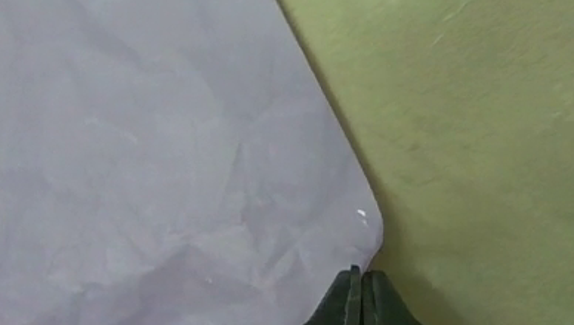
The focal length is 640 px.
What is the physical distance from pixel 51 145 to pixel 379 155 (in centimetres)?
8.3

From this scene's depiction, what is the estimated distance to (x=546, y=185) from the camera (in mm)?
145

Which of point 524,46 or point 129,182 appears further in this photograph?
point 129,182

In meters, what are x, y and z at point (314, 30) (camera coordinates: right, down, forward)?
(0.007, -0.030, 0.146)

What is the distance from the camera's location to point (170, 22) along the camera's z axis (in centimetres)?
15.3

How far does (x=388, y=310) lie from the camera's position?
0.11m

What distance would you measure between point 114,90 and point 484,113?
89 mm

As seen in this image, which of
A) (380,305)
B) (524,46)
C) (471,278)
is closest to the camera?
(380,305)

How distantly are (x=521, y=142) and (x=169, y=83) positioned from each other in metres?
0.08

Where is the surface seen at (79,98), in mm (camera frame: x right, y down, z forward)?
(-50, -16, 164)

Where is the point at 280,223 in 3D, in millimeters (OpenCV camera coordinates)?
(-1, 15, 162)

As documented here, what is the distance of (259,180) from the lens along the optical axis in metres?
0.16

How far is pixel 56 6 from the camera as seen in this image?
0.518 feet

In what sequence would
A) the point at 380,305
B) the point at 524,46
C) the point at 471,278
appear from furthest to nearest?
the point at 471,278
the point at 524,46
the point at 380,305

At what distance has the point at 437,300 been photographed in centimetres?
16.1

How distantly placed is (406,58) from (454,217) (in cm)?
4.1

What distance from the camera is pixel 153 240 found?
0.17 m

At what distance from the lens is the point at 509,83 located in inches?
5.48

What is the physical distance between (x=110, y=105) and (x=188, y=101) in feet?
0.07

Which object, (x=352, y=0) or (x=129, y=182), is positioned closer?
(x=352, y=0)

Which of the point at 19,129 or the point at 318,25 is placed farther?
the point at 19,129

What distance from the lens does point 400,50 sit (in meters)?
0.14

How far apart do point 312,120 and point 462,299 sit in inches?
2.32
